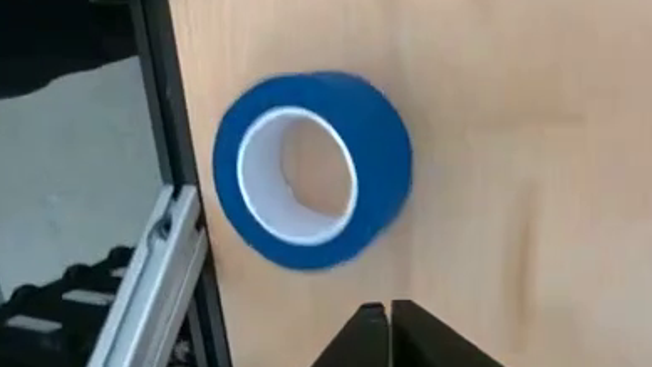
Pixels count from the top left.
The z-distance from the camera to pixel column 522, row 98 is 6.1 inches.
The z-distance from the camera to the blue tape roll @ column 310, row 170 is 7.6 inches.
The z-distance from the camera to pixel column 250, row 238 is 7.1 inches.
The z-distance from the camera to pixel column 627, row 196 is 5.8 inches.
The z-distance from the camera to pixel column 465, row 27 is 6.2 inches.
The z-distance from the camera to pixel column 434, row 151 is 6.7 inches.
